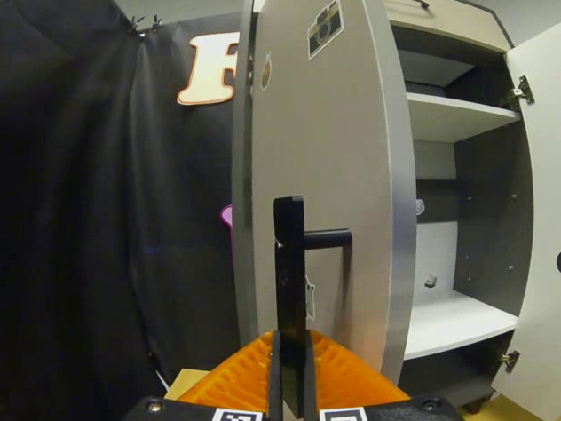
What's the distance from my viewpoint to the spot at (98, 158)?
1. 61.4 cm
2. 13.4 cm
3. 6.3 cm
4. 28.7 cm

1

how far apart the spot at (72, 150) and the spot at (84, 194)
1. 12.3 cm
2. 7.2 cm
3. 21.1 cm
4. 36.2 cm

1

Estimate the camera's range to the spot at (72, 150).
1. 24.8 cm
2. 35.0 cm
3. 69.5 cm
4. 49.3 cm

4

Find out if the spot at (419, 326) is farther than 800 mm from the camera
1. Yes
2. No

2

